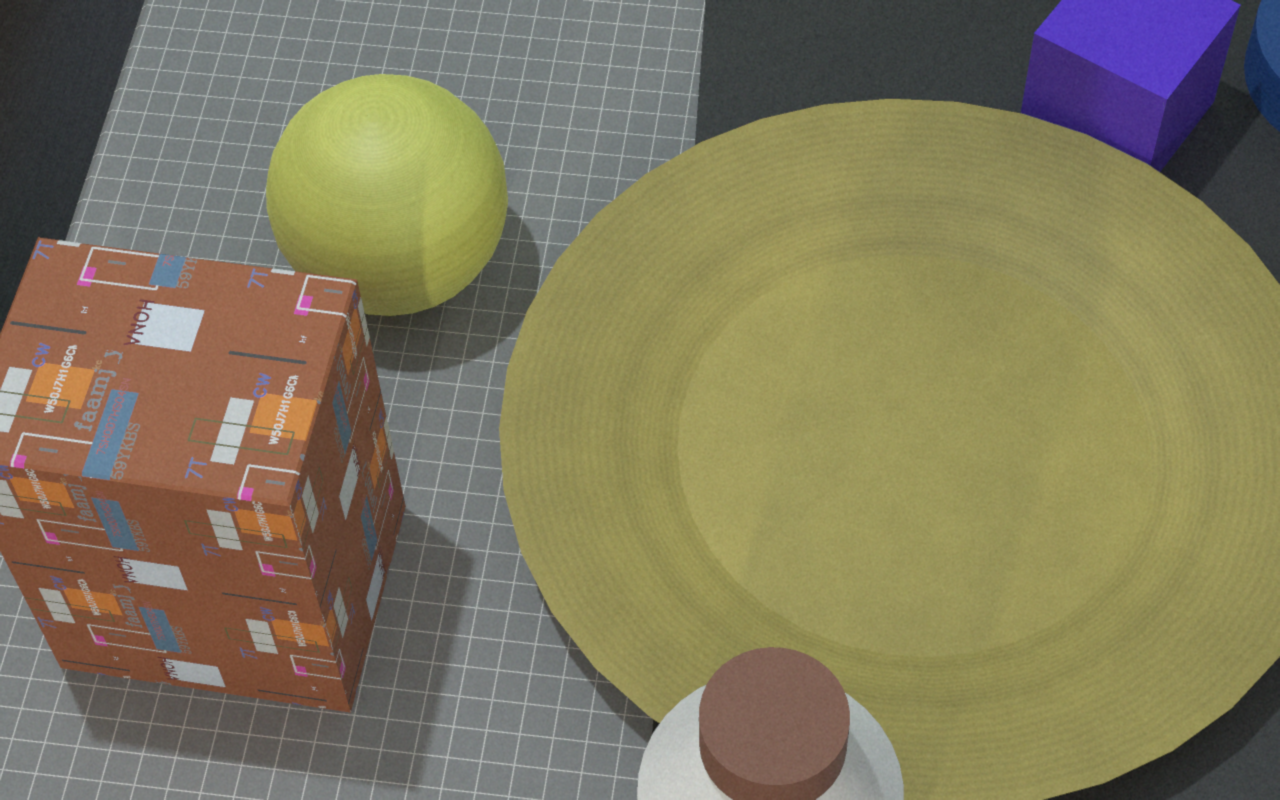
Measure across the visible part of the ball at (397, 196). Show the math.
Real size: about 6.5 cm
Endpoints: (286, 129), (492, 254)
Apparent size = sqrt((492 - 286)^2 + (254 - 129)^2) = 241 px
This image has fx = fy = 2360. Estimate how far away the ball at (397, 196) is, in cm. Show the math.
Depth = focal length * real size / apparent size = 2360 * 6.5 / 241 = 63.7 cm
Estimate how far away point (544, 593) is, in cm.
60.2
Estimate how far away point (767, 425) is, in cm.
64.2
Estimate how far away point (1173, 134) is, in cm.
68.1
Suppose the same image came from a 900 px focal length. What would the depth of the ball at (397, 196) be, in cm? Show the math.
Depth = focal length * real size / apparent size = 900 * 6.5 / 241 = 24.3 cm
